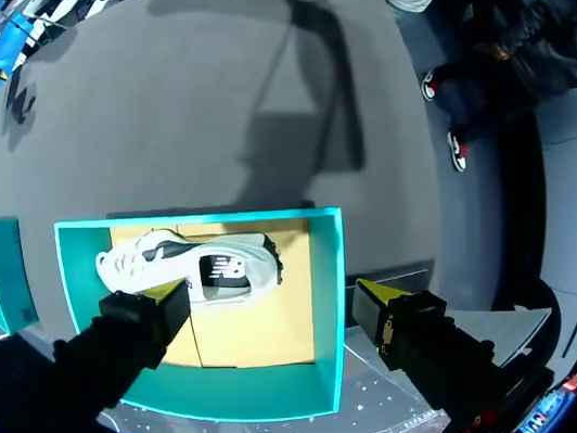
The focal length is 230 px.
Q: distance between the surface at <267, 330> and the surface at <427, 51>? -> 720 mm.
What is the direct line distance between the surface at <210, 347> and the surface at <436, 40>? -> 901 mm.
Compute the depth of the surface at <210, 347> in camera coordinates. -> 347 mm.
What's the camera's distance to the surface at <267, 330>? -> 358 mm.
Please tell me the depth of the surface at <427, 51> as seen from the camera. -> 386 mm.
